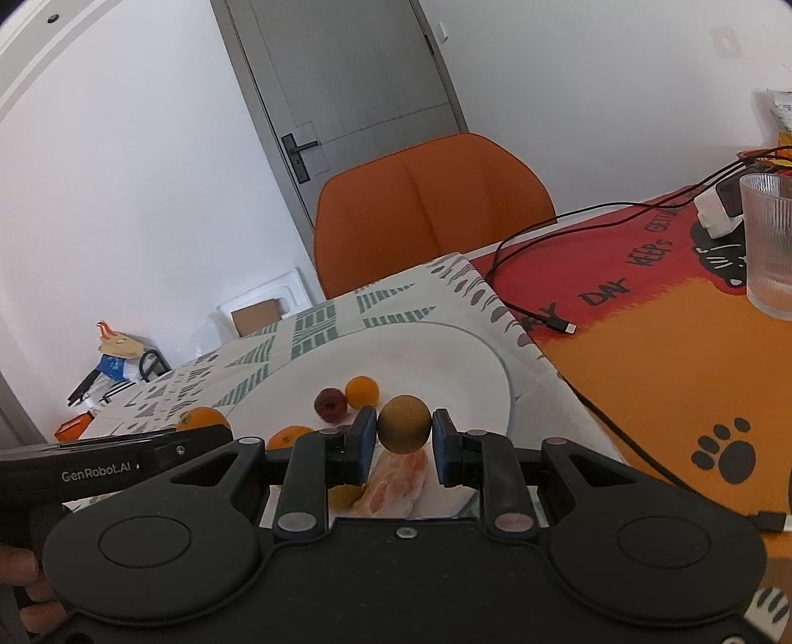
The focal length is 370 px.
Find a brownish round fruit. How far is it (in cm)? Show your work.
Position in the image: (405, 419)
Endpoints: (404, 395), (404, 454)
Apparent size = 454 - 395 = 59 px
Actual size: about 2.1 cm
Distance = focal length * actual size / apparent size = 370 * 2.1 / 59 = 13.2 cm
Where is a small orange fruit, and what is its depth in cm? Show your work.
Position in the image: (361, 392)
Endpoints: (345, 394), (378, 390)
Apparent size = sqrt((378 - 345)^2 + (394 - 390)^2) = 33 px
Actual size: about 2.4 cm
Distance = focal length * actual size / apparent size = 370 * 2.4 / 33 = 26.9 cm
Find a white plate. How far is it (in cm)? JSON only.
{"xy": [444, 365], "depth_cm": 24.0}
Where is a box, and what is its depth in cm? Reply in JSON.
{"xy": [251, 318], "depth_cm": 164.9}
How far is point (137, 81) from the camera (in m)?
1.105
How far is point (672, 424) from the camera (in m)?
0.164
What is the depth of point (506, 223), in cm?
68.6
